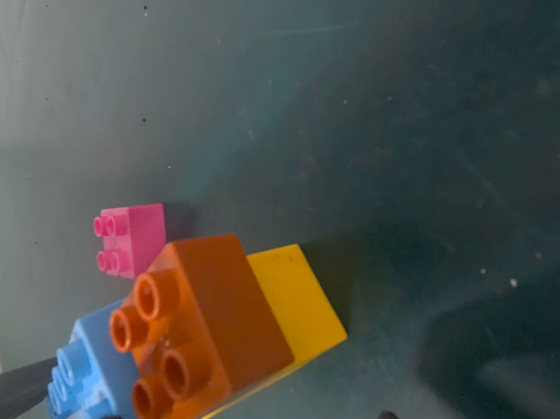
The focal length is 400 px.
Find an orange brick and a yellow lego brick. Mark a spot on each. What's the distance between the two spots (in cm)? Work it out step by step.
Orange brick: at (193, 324), depth ≈ 8.2 cm
Yellow lego brick: at (312, 328), depth ≈ 11.7 cm
Offset across the image ≈ 3.3 cm
Depth offset = 11.7 − 8.2 = 3.5 cm
Straight-line distance = √(offset across the image² + depth offset²) = √(3.3² + 3.5²) = 4.8 cm
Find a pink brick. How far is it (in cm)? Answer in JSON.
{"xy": [130, 227], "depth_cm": 18.9}
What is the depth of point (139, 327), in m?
0.09
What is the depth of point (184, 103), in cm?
17.9
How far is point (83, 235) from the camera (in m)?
0.28
